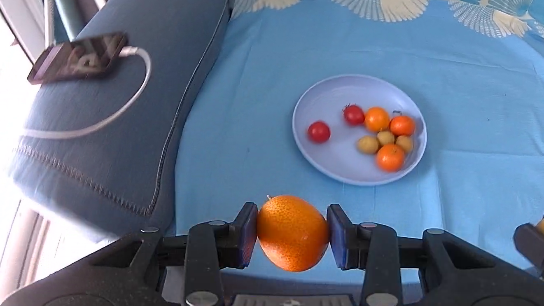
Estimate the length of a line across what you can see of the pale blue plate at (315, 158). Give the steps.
Physical span ≈ 19.6 cm
Edges: (292, 123), (427, 137)
Span in the image = sqrt((427 - 292)^2 + (137 - 123)^2) = 136 px
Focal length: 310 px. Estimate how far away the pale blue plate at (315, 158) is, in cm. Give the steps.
Distance from the camera = focal length * physical span / span in the image = 310 * 19.6 / 136 = 44.7 cm
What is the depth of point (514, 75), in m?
0.512
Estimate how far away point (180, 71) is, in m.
0.432
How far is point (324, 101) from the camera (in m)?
0.467
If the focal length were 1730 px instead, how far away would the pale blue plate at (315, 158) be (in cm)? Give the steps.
Distance from the camera = focal length * physical span / span in the image = 1730 * 19.6 / 136 = 249.3 cm
